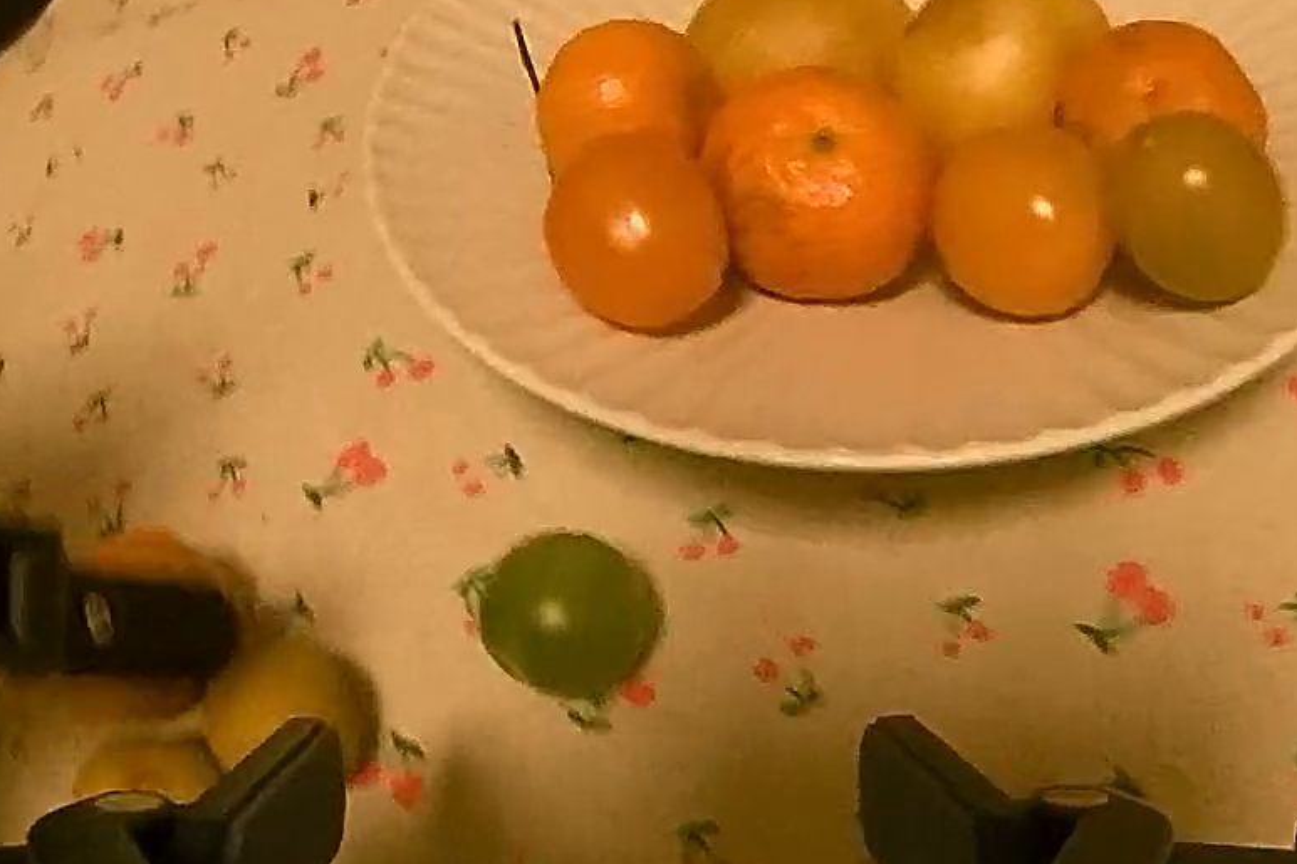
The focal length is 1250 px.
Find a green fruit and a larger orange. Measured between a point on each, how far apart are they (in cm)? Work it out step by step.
Green fruit: at (567, 611), depth ≈ 19.6 cm
Larger orange: at (819, 163), depth ≈ 20.1 cm
Offset across the image ≈ 8.4 cm
Depth offset = 20.1 − 19.6 = 0.5 cm
Distance = √(offset across the image² + depth offset²) = √(8.4² + 0.5²) = 8.4 cm
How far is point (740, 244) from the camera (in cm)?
21.1
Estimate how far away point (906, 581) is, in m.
0.205
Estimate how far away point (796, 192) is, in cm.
20.2
